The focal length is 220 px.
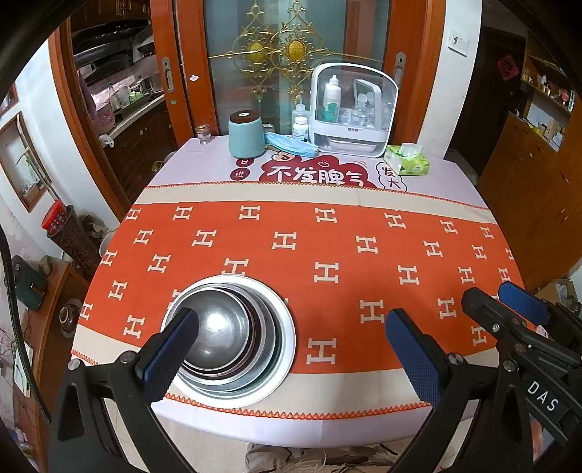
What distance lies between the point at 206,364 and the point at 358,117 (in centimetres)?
71.1

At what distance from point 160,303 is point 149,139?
1.614 m

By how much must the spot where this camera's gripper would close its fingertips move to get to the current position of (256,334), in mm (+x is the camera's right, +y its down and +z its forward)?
(-42, 79, 141)

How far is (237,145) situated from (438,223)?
0.611 metres

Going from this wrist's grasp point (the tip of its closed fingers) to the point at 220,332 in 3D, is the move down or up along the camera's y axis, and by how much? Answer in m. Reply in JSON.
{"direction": "down", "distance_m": 0.074}

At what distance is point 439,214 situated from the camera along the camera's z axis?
51.7 cm

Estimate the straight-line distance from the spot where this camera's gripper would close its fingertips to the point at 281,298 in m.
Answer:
0.257

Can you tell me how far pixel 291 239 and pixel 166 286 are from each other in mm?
273

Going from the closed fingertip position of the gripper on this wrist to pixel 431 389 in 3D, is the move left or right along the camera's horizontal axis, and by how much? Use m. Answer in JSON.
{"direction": "right", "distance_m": 0.056}

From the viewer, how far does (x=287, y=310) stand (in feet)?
1.141

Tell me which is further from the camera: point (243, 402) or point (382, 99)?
point (382, 99)

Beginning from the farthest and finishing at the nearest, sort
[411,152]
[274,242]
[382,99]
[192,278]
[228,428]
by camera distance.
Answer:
[411,152]
[382,99]
[274,242]
[192,278]
[228,428]

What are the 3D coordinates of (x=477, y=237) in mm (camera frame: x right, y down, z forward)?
(532, -25, 469)

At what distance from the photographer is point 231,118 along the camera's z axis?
56.4 cm

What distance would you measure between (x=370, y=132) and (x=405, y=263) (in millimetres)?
410

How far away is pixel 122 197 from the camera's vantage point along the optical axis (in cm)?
111.8

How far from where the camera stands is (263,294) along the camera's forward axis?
365 millimetres

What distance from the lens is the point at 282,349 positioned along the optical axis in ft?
1.023

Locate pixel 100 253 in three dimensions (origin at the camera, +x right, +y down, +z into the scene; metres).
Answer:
(-1.244, 0.043, 1.085)

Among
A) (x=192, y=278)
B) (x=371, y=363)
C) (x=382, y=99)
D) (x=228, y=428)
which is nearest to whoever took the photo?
(x=228, y=428)

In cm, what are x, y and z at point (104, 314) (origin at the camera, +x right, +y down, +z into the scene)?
(-39.3, 14.3, 33.6)

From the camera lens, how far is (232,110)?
2.373 feet

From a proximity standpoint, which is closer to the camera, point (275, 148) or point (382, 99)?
point (382, 99)

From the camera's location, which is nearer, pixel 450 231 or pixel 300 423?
pixel 300 423

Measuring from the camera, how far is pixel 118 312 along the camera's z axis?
343 millimetres

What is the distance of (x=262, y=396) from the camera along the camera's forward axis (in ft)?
0.874

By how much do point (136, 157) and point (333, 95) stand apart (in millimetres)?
1438
